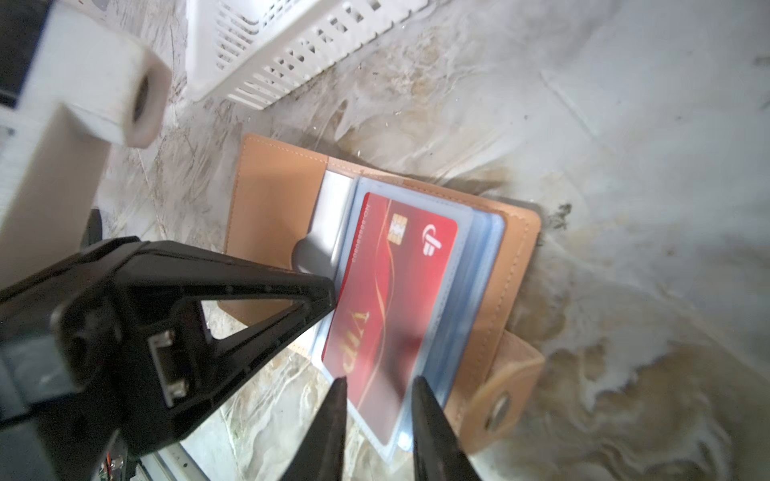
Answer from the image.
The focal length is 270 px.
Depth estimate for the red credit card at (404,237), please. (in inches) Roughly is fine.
About 4 in.

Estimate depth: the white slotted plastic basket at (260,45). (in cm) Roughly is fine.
13 cm.

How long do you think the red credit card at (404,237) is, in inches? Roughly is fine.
My estimate is 3 in.

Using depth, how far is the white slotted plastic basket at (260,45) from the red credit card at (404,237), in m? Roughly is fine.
About 0.11 m apart.

